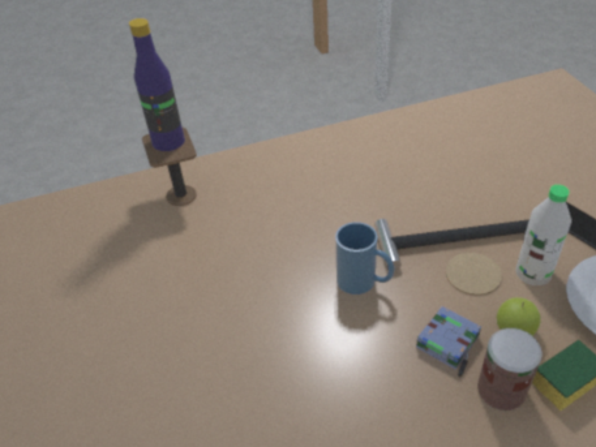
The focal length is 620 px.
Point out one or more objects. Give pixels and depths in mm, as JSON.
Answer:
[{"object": "sponge", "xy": [569, 374], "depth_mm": 868}, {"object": "mug", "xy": [359, 263], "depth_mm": 1007}, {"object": "bottle", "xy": [544, 237], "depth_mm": 972}]

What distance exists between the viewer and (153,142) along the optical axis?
117.5 centimetres

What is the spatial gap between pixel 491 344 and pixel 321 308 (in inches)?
12.18

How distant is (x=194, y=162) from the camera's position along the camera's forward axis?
4.449ft

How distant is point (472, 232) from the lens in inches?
44.12

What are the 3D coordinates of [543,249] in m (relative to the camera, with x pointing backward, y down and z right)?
(-0.989, 0.043, 0.405)

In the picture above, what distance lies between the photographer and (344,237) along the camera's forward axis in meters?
1.05

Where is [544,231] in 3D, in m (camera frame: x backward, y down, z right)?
(-0.965, 0.012, 0.397)

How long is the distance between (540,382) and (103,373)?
0.66 m

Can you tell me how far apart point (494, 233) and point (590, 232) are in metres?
0.18

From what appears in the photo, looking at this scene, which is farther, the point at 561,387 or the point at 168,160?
the point at 168,160

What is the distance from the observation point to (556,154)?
1314 millimetres

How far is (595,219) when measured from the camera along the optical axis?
1.15m

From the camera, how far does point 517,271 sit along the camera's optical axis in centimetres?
106.8

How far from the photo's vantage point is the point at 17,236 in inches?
47.87

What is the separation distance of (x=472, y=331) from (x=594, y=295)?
24.7 cm
